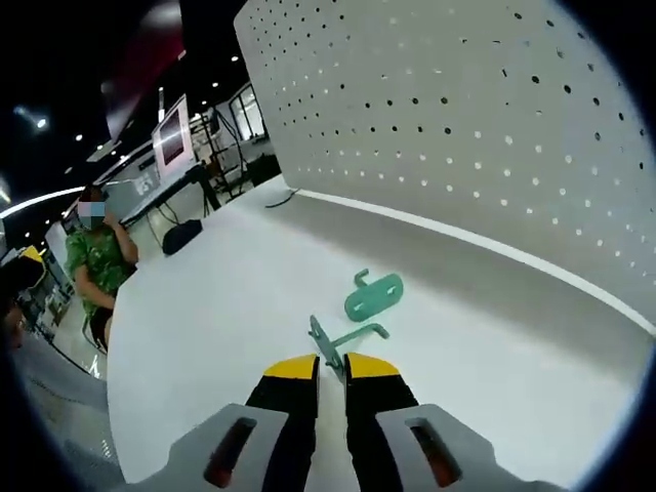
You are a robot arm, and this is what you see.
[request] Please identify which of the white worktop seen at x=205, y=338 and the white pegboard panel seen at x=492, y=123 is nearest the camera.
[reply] white pegboard panel
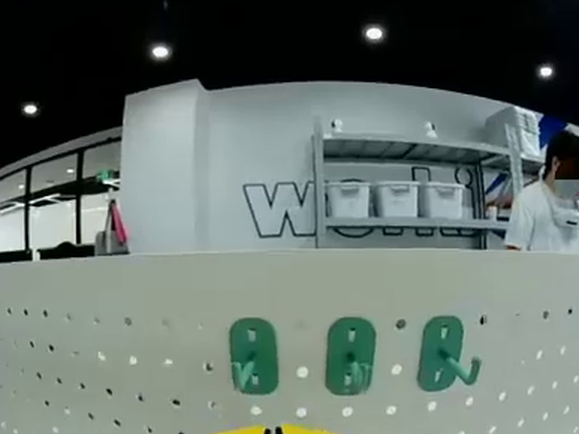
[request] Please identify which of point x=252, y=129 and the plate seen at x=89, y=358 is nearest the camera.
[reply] plate seen at x=89, y=358
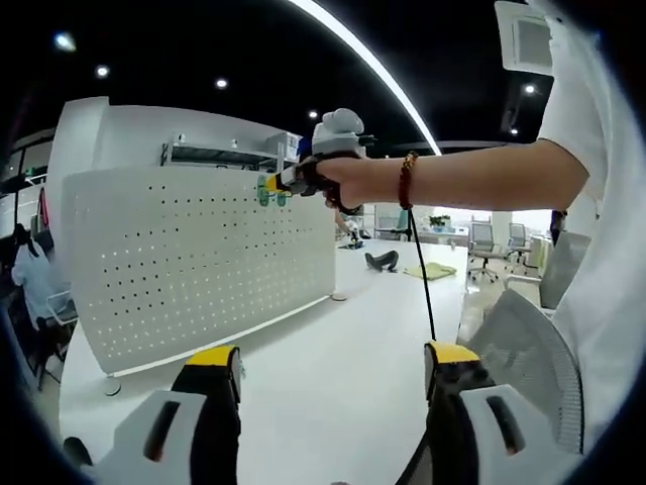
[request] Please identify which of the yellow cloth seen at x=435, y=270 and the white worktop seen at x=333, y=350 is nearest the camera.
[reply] white worktop
